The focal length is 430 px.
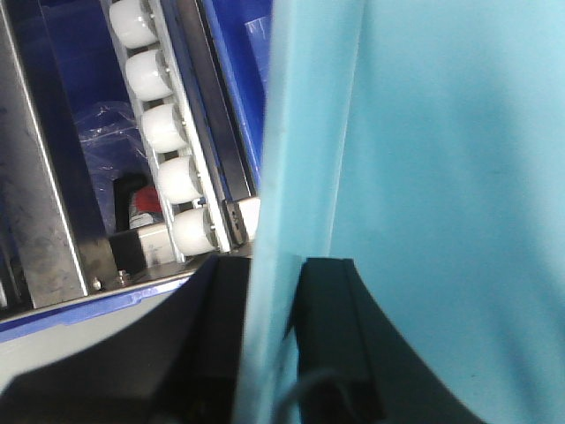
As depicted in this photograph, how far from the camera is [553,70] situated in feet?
0.60

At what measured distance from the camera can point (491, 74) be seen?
18.2cm

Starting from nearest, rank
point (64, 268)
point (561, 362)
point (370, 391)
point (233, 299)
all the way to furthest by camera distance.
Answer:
point (370, 391), point (233, 299), point (561, 362), point (64, 268)

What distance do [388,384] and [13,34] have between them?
29.0 cm

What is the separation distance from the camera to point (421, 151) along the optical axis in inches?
7.02

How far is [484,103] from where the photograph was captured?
181 millimetres

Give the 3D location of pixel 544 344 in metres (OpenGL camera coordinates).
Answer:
(0.109, -0.061, -0.175)

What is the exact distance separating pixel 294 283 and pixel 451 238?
9.8 centimetres

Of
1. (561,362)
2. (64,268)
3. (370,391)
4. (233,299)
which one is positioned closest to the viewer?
(370,391)

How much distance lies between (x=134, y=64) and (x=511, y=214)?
9.43 inches

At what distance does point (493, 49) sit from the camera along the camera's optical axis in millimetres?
183

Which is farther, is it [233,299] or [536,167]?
[536,167]

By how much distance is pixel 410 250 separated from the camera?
180mm

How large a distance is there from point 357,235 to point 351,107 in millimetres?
53

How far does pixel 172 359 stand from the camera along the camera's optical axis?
2.76 inches

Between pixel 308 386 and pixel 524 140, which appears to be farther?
pixel 524 140

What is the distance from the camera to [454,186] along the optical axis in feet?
0.58

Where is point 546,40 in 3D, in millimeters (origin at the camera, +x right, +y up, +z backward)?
(113, 63, -182)

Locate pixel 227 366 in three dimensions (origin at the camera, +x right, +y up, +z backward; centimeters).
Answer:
(-0.8, -3.2, -8.2)

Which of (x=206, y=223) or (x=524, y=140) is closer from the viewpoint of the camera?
(x=524, y=140)

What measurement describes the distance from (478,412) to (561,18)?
0.16m

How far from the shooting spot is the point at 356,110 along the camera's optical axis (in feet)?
0.60

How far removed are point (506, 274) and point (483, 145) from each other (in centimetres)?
5.3
